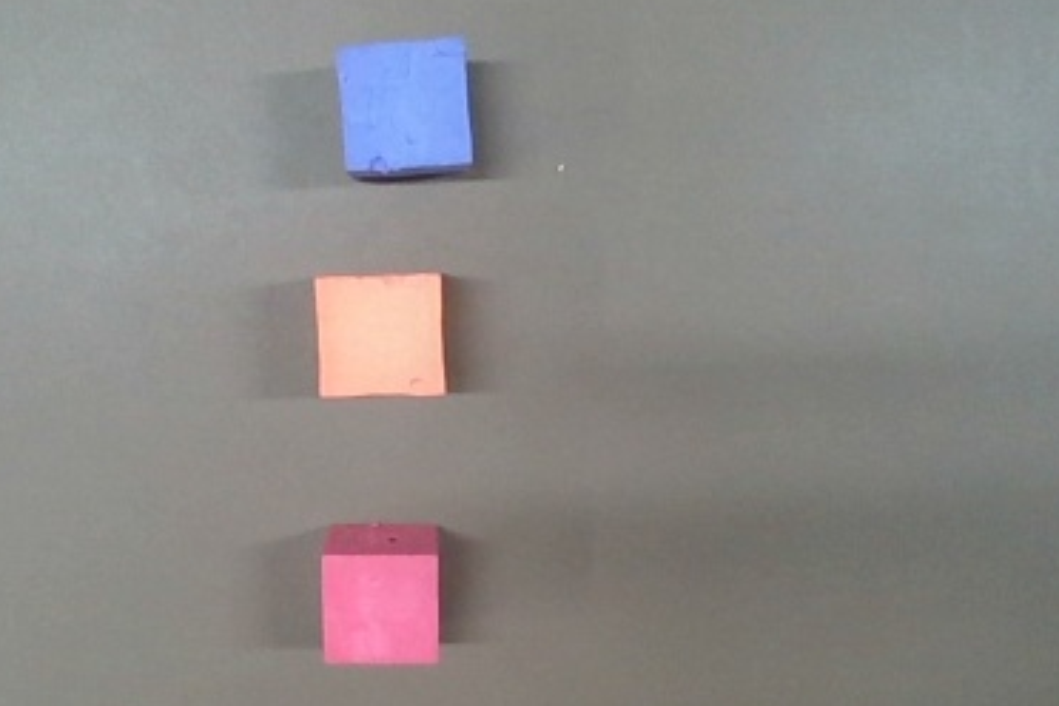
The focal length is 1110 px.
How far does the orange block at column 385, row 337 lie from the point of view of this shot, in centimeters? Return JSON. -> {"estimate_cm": 54.5}
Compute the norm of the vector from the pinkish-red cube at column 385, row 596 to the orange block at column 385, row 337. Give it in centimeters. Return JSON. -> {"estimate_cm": 13.4}
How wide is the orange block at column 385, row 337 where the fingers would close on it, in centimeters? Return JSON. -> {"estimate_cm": 6.3}
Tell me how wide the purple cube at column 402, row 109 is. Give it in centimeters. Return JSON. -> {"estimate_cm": 6.3}
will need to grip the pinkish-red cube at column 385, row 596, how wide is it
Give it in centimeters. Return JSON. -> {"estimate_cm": 6.2}
